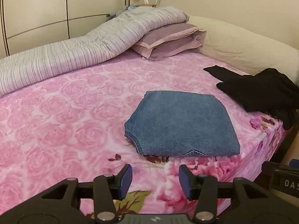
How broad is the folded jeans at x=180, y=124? ~28.5 cm
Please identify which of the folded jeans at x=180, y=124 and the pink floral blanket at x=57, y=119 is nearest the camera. The folded jeans
